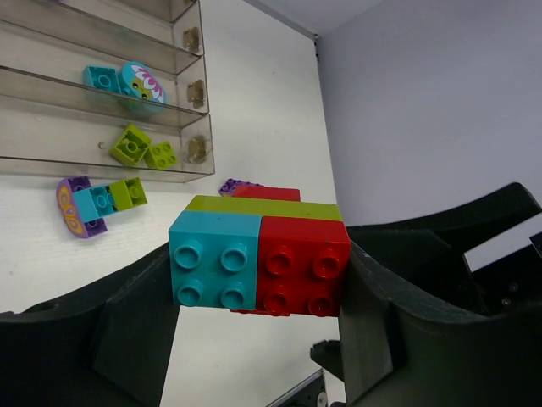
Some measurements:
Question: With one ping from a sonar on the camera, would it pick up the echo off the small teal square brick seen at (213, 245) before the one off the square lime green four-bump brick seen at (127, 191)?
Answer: yes

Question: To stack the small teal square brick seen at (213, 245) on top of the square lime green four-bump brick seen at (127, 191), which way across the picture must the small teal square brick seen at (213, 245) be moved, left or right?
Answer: left

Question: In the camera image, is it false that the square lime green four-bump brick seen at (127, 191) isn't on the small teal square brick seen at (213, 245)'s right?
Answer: no

